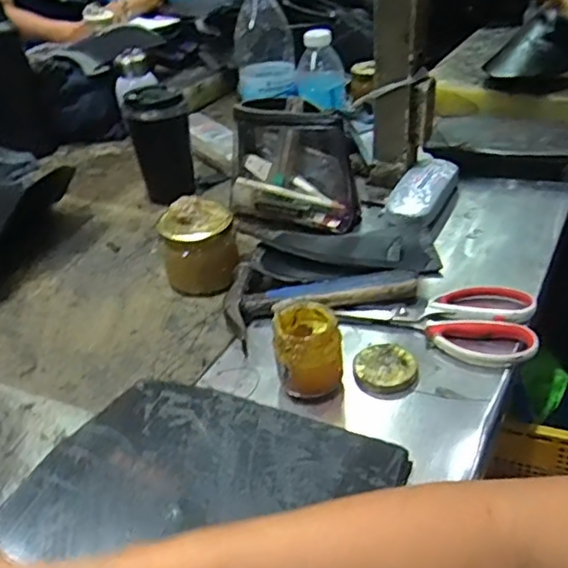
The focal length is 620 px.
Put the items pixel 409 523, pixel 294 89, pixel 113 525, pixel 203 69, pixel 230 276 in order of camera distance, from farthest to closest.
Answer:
pixel 203 69, pixel 294 89, pixel 230 276, pixel 113 525, pixel 409 523

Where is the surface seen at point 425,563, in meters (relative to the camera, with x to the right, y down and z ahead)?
(0.073, 0.143, 0.305)

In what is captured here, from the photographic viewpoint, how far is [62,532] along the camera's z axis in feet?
1.357

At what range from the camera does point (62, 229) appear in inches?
34.33

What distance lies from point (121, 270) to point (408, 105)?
16.20 inches

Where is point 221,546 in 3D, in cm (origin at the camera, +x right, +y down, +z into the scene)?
(-3.2, 13.6, 31.6)

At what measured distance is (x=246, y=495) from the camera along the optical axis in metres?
0.428

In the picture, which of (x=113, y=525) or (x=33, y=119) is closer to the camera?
(x=113, y=525)

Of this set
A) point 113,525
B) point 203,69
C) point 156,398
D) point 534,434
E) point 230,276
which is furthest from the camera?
point 203,69

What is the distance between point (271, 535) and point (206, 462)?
14.2 cm

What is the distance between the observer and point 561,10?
0.954 m

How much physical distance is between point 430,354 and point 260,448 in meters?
0.209

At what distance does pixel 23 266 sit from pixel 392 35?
521 mm

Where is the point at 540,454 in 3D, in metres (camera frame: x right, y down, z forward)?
(0.453, 0.301, 1.050)

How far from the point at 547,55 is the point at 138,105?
0.667 m

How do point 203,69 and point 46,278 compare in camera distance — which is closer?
point 46,278

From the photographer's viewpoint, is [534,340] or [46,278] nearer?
[534,340]

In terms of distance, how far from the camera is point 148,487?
1.432ft

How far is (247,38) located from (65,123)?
0.472 m

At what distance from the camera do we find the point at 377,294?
640 millimetres

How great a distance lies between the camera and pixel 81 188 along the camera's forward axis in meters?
0.959

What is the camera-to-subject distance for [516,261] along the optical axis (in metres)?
0.710

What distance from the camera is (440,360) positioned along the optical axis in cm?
57.5
